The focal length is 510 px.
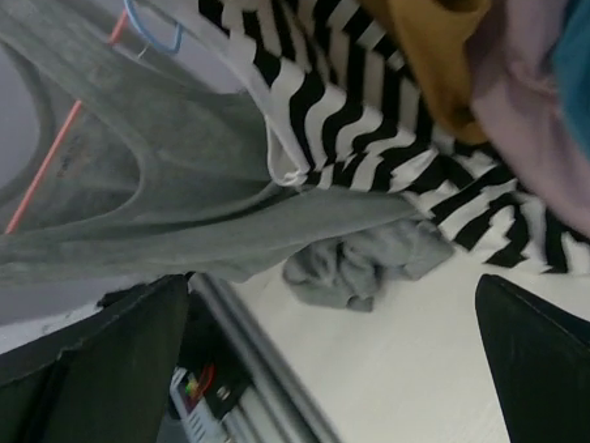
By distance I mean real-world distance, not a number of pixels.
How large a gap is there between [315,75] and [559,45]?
21.9cm

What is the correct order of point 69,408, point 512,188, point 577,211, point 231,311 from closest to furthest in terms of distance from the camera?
point 69,408 → point 577,211 → point 512,188 → point 231,311

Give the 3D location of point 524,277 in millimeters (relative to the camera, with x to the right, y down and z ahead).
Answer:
(197, 48, 425)

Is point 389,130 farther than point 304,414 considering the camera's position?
No

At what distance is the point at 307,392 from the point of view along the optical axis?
1.804 ft

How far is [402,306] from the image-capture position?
0.503 meters

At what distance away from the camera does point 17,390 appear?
0.243 ft

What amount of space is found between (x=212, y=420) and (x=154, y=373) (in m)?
0.551

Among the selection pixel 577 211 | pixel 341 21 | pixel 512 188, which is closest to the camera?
pixel 577 211

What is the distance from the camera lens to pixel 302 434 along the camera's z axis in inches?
20.91

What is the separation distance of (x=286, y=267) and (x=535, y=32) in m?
0.356

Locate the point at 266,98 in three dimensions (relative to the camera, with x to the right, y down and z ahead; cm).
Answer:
(-1.9, -8.6, 35.9)

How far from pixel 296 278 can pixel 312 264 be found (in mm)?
26

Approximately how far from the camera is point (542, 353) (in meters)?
0.099

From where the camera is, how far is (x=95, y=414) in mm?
96

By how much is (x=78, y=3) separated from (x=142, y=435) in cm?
49.3

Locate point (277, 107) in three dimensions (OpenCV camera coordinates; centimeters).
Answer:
(-1.2, -8.1, 36.4)

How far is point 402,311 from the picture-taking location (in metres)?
0.500

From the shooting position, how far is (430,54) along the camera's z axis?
396 millimetres

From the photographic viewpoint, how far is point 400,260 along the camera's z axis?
497 mm

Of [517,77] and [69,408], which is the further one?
[517,77]

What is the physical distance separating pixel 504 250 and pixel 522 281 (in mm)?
39

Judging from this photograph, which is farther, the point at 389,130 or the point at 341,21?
the point at 341,21
